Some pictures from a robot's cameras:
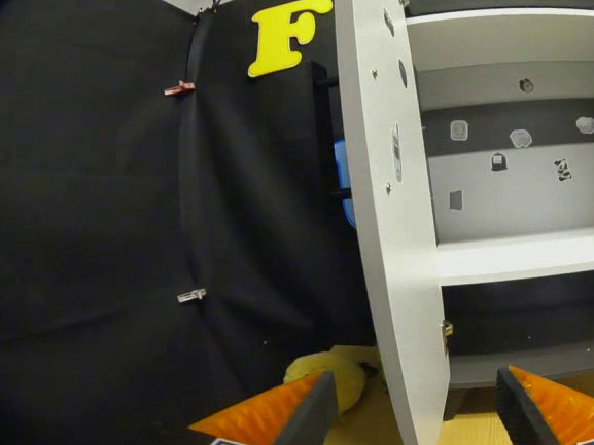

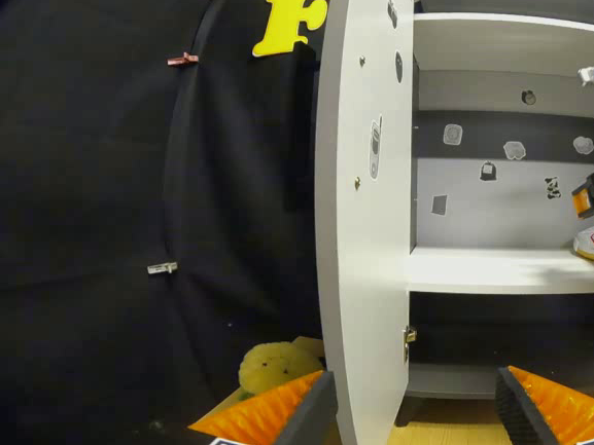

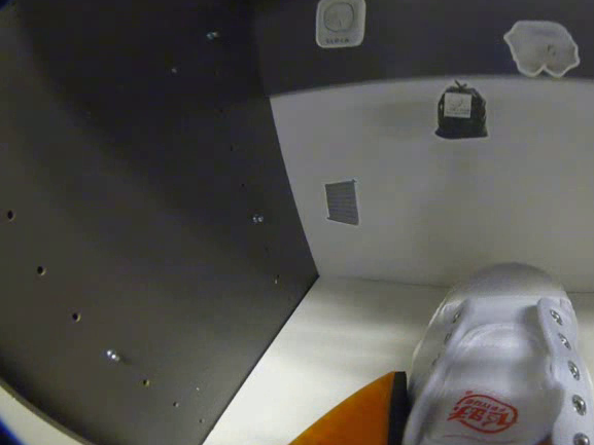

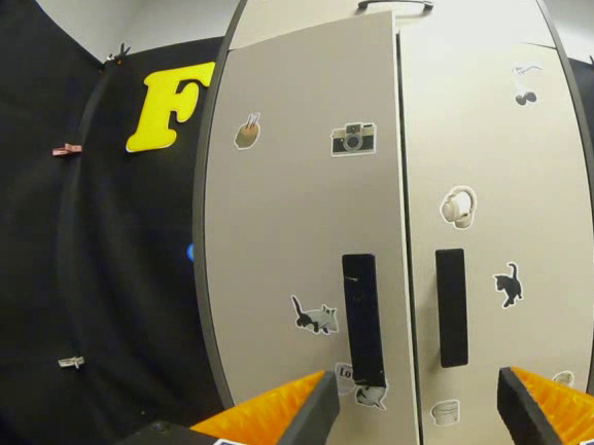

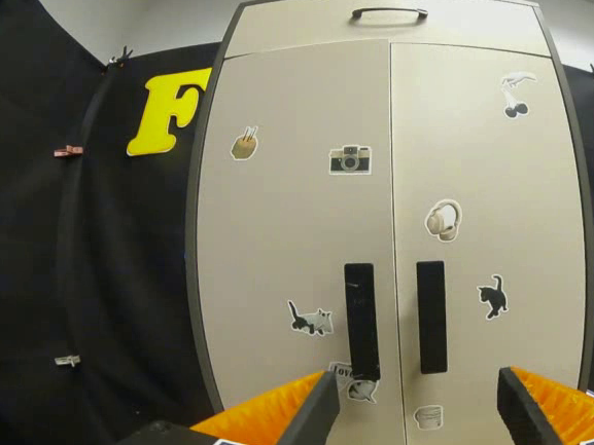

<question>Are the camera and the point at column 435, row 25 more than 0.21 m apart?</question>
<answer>yep</answer>
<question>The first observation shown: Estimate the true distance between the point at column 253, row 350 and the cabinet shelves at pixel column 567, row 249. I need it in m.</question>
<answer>The distance of the point at column 253, row 350 from the cabinet shelves at pixel column 567, row 249 is about 0.922 m.</answer>
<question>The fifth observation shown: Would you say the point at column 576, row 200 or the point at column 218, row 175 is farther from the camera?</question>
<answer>Of the point at column 576, row 200 and the point at column 218, row 175, the one farther from the camera is the point at column 218, row 175.</answer>
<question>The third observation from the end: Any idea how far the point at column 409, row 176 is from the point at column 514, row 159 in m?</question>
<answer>The segment joining the point at column 409, row 176 and the point at column 514, row 159 has a length of 0.073 m.</answer>
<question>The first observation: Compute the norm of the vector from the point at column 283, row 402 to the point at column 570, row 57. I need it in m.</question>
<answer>The point at column 283, row 402 and the point at column 570, row 57 sit about 0.792 m from each other.</answer>
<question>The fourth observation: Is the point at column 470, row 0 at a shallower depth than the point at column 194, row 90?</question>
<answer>yep</answer>
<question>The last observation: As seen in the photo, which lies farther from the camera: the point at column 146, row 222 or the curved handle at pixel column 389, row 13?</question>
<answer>Of the point at column 146, row 222 and the curved handle at pixel column 389, row 13, the one with the larger depth is the point at column 146, row 222.</answer>
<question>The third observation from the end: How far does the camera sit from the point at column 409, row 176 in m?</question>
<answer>Seen from the camera, the point at column 409, row 176 lies at a depth of 0.216 m.</answer>
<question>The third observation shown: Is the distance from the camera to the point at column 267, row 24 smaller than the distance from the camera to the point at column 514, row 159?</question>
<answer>nope</answer>
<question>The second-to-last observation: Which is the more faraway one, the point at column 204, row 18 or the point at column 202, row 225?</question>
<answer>Of the two, the point at column 204, row 18 and the point at column 202, row 225, the farther is the point at column 204, row 18.</answer>
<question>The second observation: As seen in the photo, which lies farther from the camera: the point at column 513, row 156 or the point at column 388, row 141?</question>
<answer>Of the point at column 513, row 156 and the point at column 388, row 141, the one farther from the camera is the point at column 513, row 156.</answer>
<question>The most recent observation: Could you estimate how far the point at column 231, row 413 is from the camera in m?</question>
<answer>The scene depth at the point at column 231, row 413 is 0.106 m.</answer>
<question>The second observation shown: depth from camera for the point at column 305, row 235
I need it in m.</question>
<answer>The scene depth at the point at column 305, row 235 is 0.887 m.</answer>
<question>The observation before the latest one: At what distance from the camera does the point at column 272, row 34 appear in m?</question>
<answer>The range from the camera to the point at column 272, row 34 is 0.429 m.</answer>
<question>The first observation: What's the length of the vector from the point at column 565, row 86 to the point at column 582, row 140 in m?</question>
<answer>Straight-line distance, the point at column 565, row 86 to the point at column 582, row 140: 0.143 m.</answer>
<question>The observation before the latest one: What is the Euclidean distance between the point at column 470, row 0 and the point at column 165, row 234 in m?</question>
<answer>Measured in 3D, the distance from the point at column 470, row 0 to the point at column 165, row 234 is 0.908 m.</answer>
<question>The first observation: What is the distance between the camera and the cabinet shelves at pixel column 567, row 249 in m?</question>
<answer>By my estimate, the cabinet shelves at pixel column 567, row 249 are 0.383 m from the camera.</answer>
